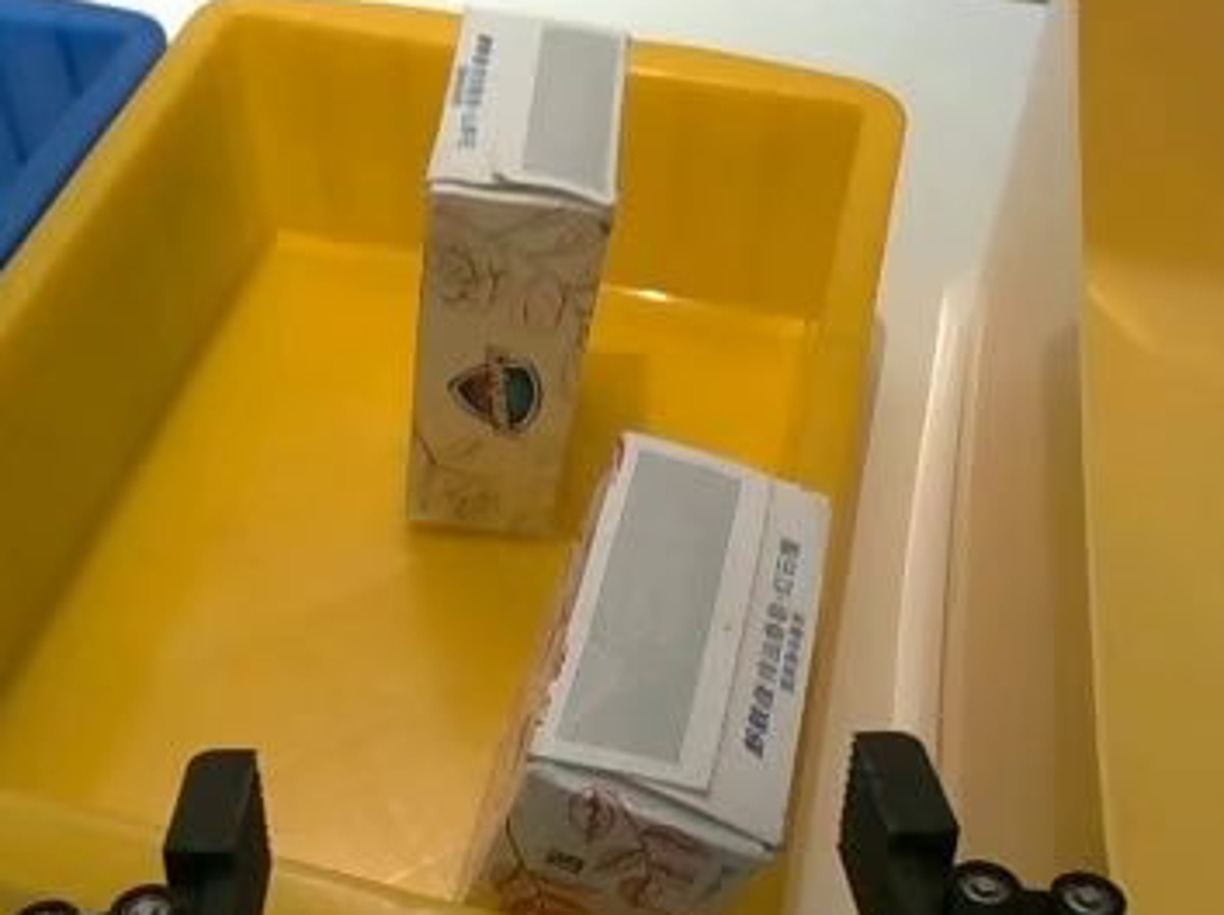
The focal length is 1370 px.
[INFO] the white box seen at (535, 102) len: 0.10 m
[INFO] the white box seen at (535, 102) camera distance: 0.25 m
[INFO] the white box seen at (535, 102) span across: 0.03 m
